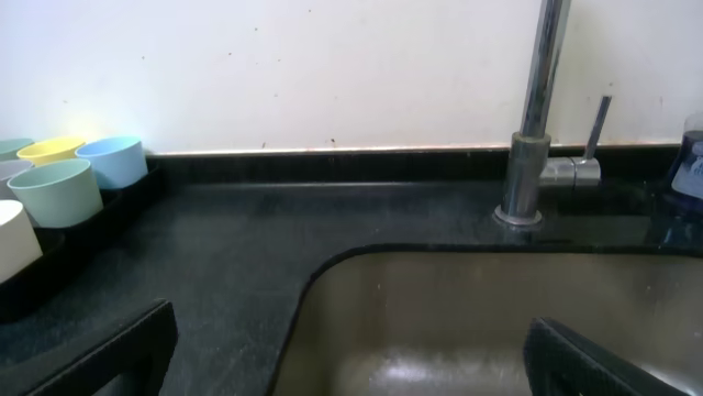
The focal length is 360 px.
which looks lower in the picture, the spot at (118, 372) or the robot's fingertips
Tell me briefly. In the picture, the spot at (118, 372) appears lower than the robot's fingertips.
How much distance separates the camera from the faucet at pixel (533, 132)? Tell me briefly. Depth: 37.3 centimeters.
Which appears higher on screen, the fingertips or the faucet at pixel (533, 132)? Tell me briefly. In the image, the faucet at pixel (533, 132) appears higher than the fingertips.
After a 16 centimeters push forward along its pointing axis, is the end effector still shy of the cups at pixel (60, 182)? Yes.
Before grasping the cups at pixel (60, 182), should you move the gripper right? No.
